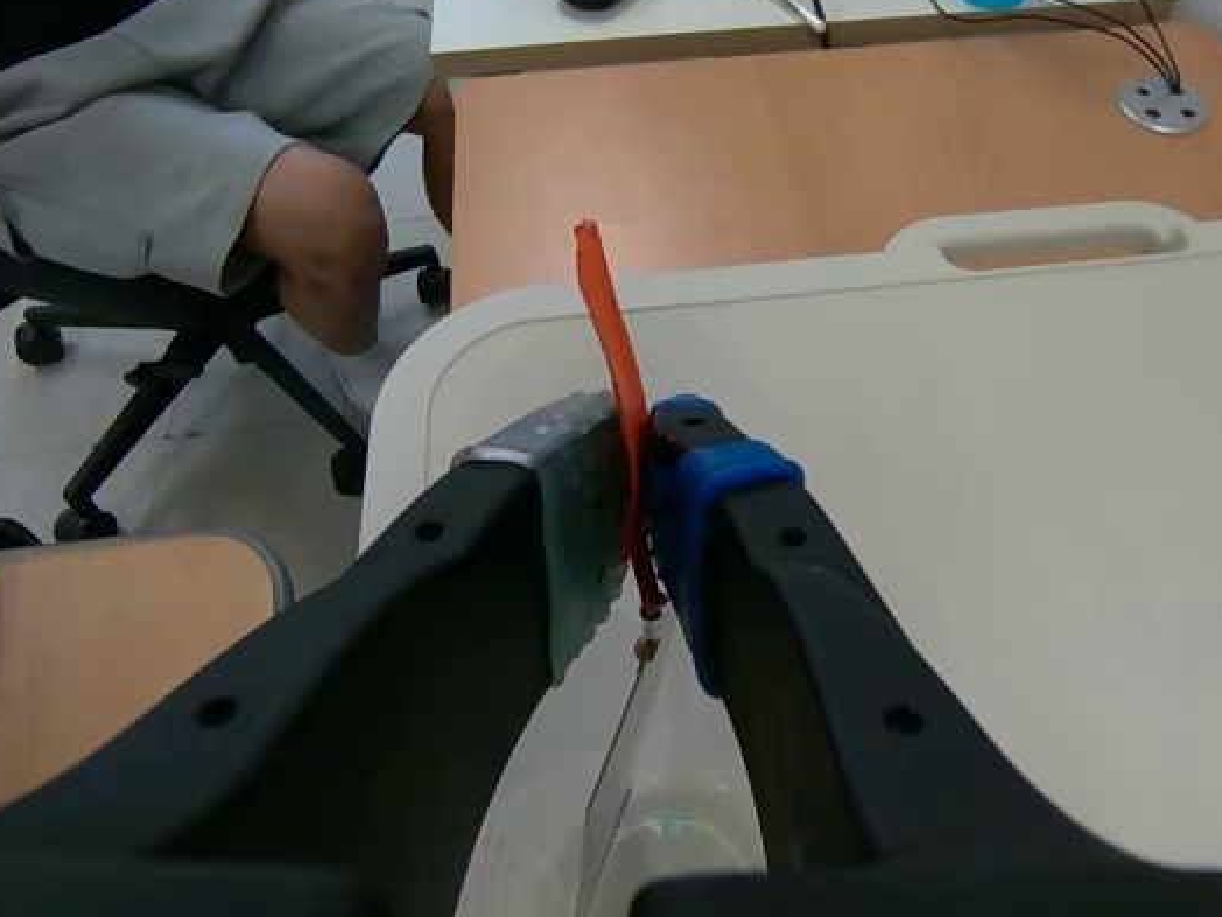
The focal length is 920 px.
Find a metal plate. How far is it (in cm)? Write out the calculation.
Pixel: (1171, 113)
Opposite edges: (1120, 93), (1209, 120)
Size in pixels = √((1209 - 1120)² + (120 - 93)²) = 93 px
Real size ≈ 7.5 cm
Depth = focal length · real size / size in pixels = 920 · 7.5 / 93 = 74.2 cm
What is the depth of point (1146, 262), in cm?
35.7
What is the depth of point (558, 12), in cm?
82.0
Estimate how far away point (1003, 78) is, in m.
0.783
